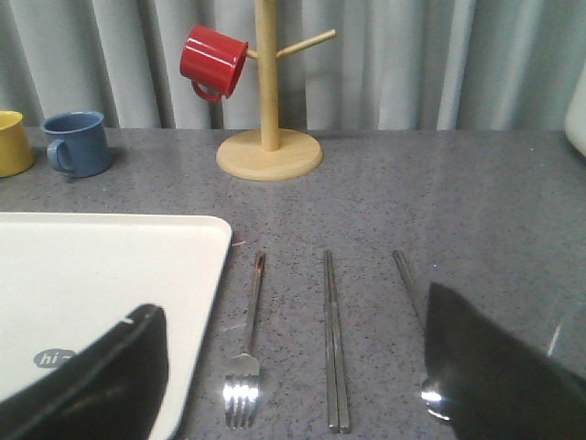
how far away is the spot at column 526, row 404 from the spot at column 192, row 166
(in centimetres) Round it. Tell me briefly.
Approximately 58 cm.

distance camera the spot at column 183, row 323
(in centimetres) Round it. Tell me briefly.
Roughly 38 cm from the viewpoint.

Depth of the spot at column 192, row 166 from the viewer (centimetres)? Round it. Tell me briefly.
About 62 cm.

